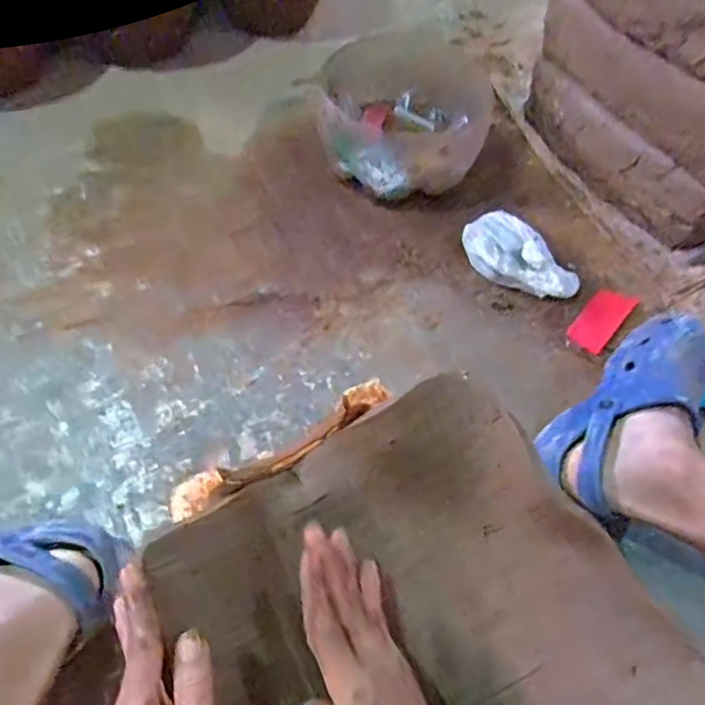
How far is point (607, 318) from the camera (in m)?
0.71
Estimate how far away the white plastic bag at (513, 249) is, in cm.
74.2
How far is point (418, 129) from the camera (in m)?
0.79
